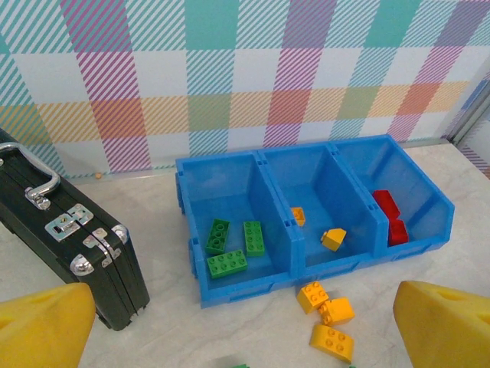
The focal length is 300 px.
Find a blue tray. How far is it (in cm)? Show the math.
Pixel: (327, 178)
Opposite edges: (304, 145), (330, 276)
Apparent span = √((330 - 304)² + (276 - 145)²) = 134 px
Physical span ≈ 24.7 cm
Distance from the camera = focal length · physical span / apparent span = 300 · 24.7 / 134 = 55.3 cm
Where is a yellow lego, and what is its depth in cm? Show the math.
Pixel: (334, 343)
Opposite edges: (313, 333), (352, 351)
Apparent span = √((352 - 313)² + (351 - 333)²) = 43 px
Physical span ≈ 6.0 cm
Distance from the camera = focal length · physical span / apparent span = 300 · 6.0 / 43 = 41.9 cm
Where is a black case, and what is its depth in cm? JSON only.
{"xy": [84, 244], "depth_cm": 29.4}
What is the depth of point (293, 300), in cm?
49.8
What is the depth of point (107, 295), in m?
0.340
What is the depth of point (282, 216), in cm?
47.2
